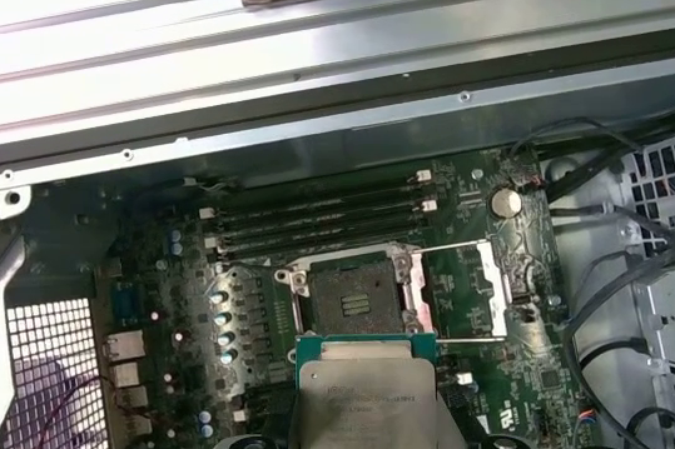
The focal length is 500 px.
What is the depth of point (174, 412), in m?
0.332
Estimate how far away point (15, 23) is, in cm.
38.3
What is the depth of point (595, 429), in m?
0.335
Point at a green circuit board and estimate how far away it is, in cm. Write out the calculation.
Pixel: (203, 260)
Opposite edges: (147, 345), (564, 300)
Apparent size = √((564 − 147)² + (345 − 300)²) = 419 px
True size ≈ 28.2 cm
Depth = focal length × true size / apparent size = 500 × 28.2 / 419 = 33.7 cm
